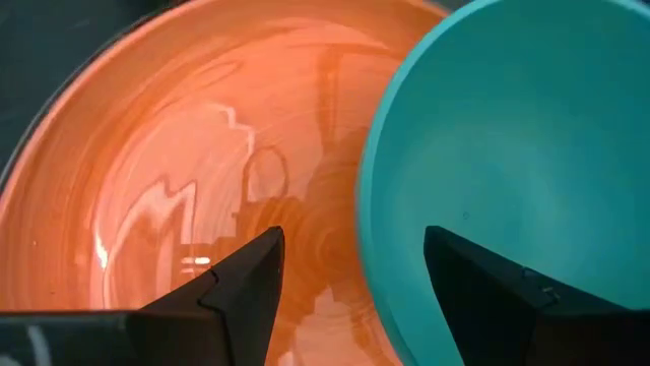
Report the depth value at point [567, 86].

130 mm.

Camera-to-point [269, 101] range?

It's about 138 mm away.

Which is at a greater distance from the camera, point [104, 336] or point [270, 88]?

Point [270, 88] lies farther out.

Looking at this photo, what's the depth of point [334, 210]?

Around 140 mm.

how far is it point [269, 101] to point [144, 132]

The distance is about 50 mm.

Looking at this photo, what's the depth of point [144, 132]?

Close to 125 mm.

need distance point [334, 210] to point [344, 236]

Looks like 12 mm.

